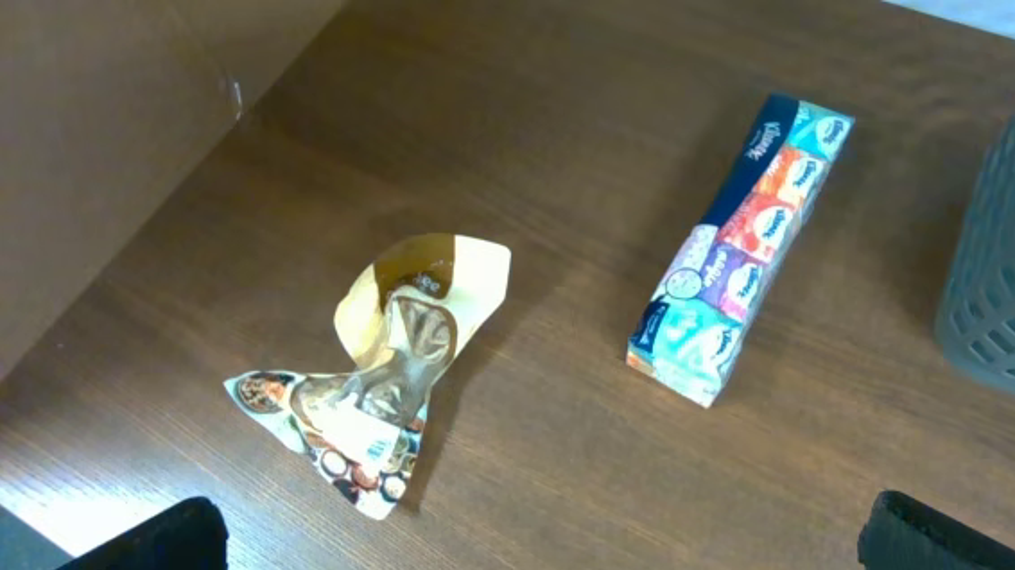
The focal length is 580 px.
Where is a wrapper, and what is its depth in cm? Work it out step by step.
Pixel: (424, 296)
Opposite edges: (302, 454), (485, 240)
Span in the image = sqrt((485 - 302)**2 + (454 - 240)**2) = 282 px
True span ~ 20.1 cm
Depth = focal length * true span / span in the image = 580 * 20.1 / 282 = 41.3 cm
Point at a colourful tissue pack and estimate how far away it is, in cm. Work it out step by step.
Pixel: (687, 339)
Opposite edges: (702, 221), (779, 263)
Span in the image = sqrt((779 - 702)**2 + (263 - 221)**2) = 88 px
True span ~ 6.5 cm
Depth = focal length * true span / span in the image = 580 * 6.5 / 88 = 42.8 cm
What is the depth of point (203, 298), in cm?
50.1
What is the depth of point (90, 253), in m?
0.502
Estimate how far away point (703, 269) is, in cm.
42.3
